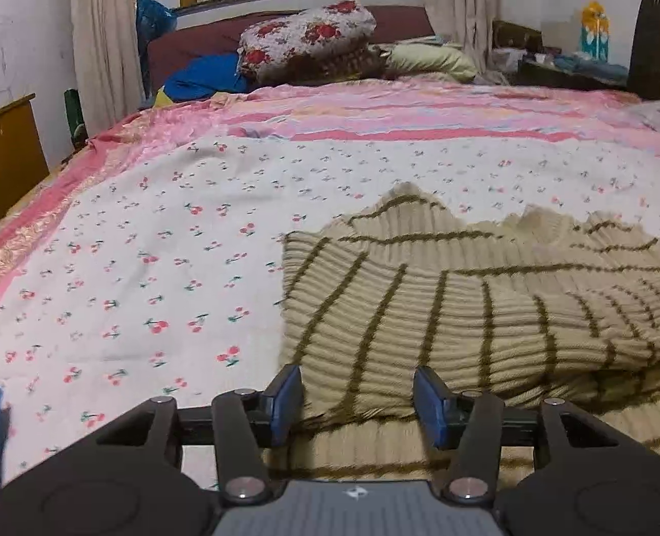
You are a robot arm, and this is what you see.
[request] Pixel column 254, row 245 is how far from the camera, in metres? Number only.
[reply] 0.300
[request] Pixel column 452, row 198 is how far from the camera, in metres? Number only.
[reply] 0.360
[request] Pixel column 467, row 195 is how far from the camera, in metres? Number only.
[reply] 0.363
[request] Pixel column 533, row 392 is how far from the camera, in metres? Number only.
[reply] 0.143
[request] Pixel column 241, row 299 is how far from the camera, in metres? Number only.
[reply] 0.244
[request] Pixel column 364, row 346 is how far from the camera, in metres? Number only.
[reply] 0.170
